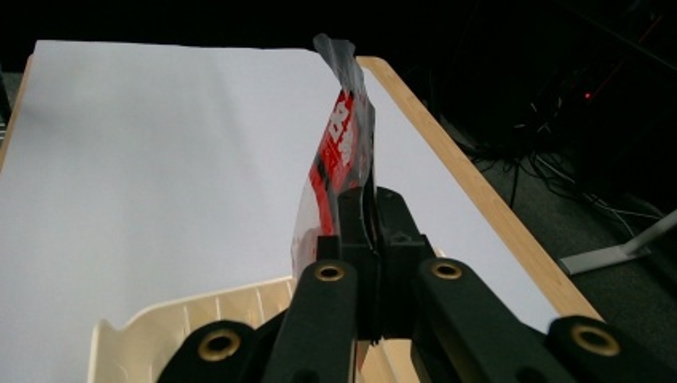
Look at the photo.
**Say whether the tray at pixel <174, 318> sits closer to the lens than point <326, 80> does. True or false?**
True

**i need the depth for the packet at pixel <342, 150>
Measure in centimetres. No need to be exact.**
12cm

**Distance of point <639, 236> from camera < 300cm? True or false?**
True

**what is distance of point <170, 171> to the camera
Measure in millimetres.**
382mm

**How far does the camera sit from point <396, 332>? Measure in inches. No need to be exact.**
3in

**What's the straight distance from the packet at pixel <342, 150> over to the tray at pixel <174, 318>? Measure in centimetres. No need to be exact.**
20cm

